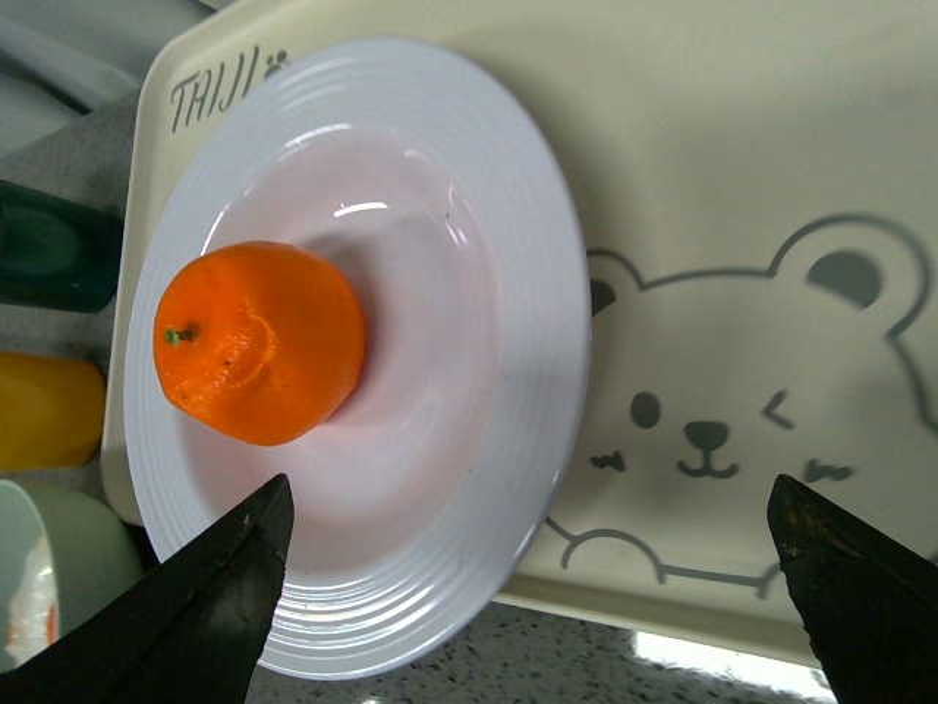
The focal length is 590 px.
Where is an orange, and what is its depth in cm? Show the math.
Position in the image: (258, 326)
Edge pixels: (159, 304), (357, 375)
Span in pixels = sqrt((357 - 159)^2 + (375 - 304)^2) = 210 px
Physical span: about 7.2 cm
Distance from the camera = focal length * physical span / span in pixels = 590 * 7.2 / 210 = 20.2 cm
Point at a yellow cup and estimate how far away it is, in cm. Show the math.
Position in the image: (50, 396)
Edge pixels: (52, 358), (52, 467)
Span in pixels = 467 - 358 = 109 px
Physical span: about 6.2 cm
Distance from the camera = focal length * physical span / span in pixels = 590 * 6.2 / 109 = 33.6 cm
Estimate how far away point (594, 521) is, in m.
0.176
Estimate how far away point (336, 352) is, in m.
0.200
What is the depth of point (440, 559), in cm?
17.2
